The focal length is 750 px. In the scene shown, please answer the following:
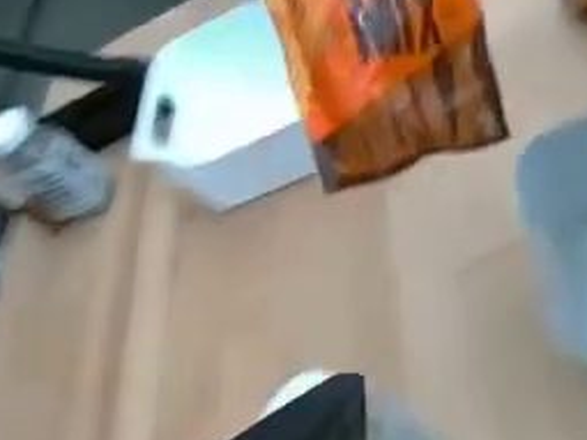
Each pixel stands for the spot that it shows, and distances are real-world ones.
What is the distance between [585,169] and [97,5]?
9.922 feet

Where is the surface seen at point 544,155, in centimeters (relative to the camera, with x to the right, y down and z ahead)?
(13.3, -3.5, 38.5)

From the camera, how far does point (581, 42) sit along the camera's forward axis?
1.696ft

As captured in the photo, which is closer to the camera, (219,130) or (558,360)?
(558,360)

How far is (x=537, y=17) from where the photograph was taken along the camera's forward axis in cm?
56.0

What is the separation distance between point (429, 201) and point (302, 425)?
1.449ft

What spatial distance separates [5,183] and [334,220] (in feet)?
1.04

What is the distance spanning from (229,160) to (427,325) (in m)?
0.21

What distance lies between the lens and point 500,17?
58.5cm

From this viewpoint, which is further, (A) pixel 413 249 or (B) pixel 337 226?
(B) pixel 337 226

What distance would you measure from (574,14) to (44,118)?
0.59 m

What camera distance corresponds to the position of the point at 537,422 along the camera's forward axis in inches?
14.84

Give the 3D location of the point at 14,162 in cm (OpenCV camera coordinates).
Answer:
(-22.5, -4.6, 70.0)

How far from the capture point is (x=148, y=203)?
718 millimetres

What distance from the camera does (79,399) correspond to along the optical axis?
0.61 m

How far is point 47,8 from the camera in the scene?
347.1 cm

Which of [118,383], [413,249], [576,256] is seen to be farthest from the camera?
[118,383]

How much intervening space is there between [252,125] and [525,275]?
33.1cm

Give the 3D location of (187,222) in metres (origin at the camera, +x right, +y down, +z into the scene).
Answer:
(-0.084, 0.003, 0.667)

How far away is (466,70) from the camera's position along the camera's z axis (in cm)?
24.1

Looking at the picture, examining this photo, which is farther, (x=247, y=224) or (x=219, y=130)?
(x=219, y=130)

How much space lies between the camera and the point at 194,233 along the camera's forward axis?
652 millimetres

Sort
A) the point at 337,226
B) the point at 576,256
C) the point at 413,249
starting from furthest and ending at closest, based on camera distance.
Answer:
the point at 337,226 > the point at 413,249 > the point at 576,256
